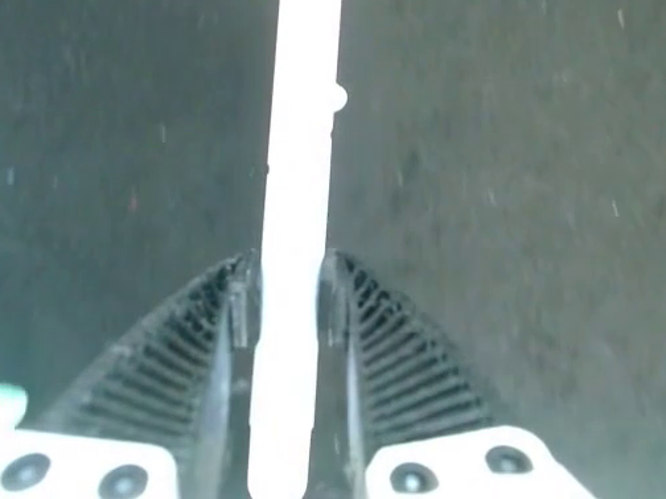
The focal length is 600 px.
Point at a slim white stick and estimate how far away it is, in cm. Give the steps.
Position in the image: (308, 95)
Edges: (267, 182), (327, 186)
Size in pixels = sqrt((327 - 267)**2 + (186 - 182)**2) = 60 px
Real size ~ 1.4 cm
Depth = focal length * real size / size in pixels = 600 * 1.4 / 60 = 14.0 cm
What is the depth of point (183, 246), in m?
0.188
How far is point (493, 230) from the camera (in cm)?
18.3
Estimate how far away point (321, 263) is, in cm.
13.3
